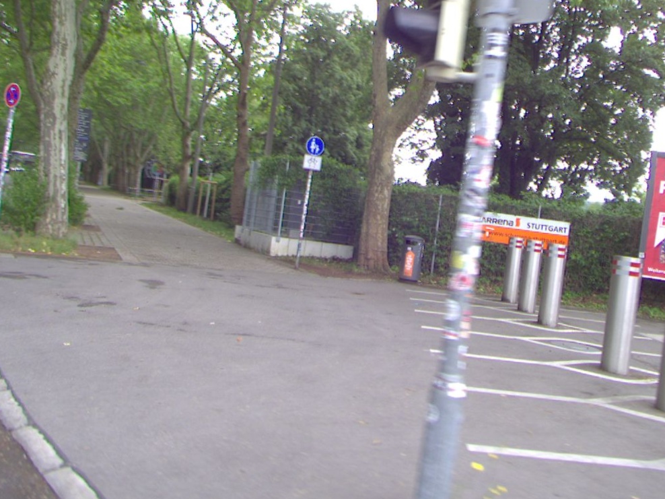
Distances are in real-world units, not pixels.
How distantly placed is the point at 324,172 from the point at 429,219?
11.8 ft

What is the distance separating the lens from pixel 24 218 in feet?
44.2

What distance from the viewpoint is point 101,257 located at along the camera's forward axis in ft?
43.3

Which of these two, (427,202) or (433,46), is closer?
(433,46)

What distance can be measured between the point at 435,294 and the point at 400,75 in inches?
607

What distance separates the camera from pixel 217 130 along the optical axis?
1380 inches

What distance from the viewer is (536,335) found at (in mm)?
9166

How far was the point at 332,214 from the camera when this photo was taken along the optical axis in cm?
1936

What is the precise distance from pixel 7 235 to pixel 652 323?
13.1m

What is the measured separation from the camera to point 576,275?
1573 cm

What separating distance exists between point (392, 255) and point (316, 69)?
35.8m

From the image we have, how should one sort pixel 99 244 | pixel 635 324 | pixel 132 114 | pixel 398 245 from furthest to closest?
pixel 132 114, pixel 398 245, pixel 99 244, pixel 635 324

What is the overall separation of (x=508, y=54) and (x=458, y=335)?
19.7ft

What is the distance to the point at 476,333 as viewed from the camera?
8.92m

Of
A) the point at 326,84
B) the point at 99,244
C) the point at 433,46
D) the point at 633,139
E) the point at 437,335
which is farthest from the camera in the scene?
the point at 326,84

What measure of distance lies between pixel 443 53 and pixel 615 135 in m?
25.7

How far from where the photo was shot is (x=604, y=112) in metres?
24.1

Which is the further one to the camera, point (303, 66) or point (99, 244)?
point (303, 66)

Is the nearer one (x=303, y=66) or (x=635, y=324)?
(x=635, y=324)

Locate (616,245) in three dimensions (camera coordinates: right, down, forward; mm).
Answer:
(6846, -93, 15419)

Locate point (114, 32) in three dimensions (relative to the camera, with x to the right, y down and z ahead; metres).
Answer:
(-9.02, -8.71, 28.32)

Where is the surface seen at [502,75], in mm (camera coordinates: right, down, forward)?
(781, -768, 2962)

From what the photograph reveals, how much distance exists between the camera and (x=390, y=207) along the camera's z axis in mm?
16455
